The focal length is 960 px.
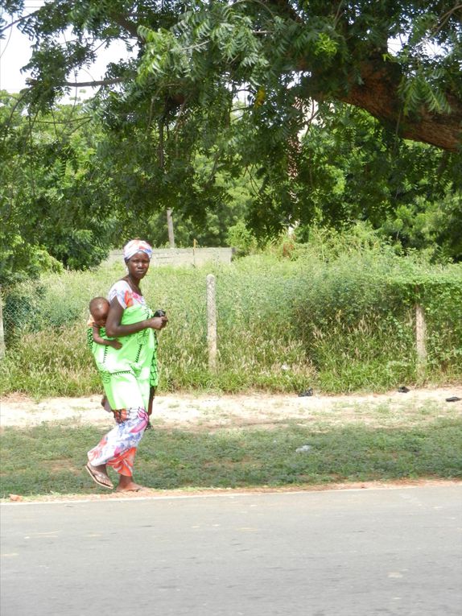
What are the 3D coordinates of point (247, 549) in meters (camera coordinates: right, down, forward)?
(0.10, 1.42, 5.63)

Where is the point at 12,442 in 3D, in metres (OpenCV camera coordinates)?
(-2.50, 1.54, 10.97)

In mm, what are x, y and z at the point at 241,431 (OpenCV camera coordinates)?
(122, 1497, 11656)

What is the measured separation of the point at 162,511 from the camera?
672 centimetres

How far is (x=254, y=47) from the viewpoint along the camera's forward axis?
716 cm

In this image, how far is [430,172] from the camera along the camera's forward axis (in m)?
11.1

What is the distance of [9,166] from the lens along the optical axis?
10.3m

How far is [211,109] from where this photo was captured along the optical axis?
9.25 m

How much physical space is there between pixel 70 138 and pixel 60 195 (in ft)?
2.78

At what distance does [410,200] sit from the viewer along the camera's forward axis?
37.8 feet

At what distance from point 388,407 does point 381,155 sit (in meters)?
3.93

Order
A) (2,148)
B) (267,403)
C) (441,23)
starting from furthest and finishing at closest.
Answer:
(267,403) > (2,148) > (441,23)

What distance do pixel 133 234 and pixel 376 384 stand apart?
18.4 feet

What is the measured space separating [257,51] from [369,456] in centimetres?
434

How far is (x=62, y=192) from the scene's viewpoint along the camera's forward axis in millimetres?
10227

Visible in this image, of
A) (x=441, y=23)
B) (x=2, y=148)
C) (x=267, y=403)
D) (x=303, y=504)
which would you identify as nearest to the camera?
(x=303, y=504)

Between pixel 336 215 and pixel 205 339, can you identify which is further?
pixel 205 339

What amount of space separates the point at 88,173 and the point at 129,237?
2.71ft

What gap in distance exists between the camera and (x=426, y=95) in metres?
7.59

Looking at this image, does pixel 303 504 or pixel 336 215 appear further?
pixel 336 215

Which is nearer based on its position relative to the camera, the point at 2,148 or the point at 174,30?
the point at 174,30

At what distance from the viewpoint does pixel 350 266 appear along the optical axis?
16.3 m

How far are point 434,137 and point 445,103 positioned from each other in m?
1.22
